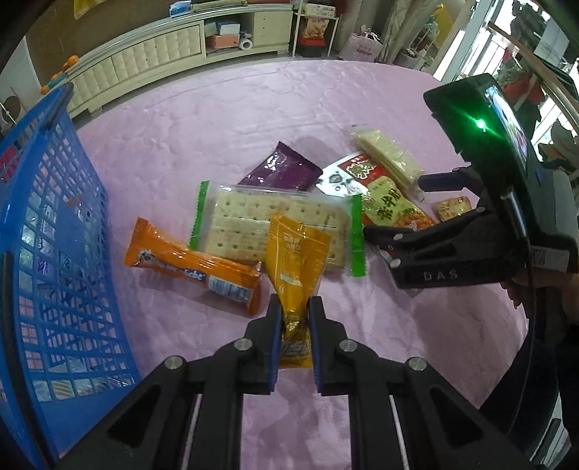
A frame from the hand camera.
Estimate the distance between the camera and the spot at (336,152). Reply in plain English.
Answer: Maybe 22.5 cm.
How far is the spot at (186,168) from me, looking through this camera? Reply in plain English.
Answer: I'd say 19.8 cm.
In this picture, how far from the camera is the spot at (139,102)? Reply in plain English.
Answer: 24.3 cm, roughly.
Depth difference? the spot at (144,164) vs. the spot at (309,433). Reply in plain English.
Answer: The spot at (144,164) is 7.9 cm farther back.
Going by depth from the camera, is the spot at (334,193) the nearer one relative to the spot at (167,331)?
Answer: nope
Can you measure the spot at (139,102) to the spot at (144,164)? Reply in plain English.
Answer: Looks like 15.2 cm.
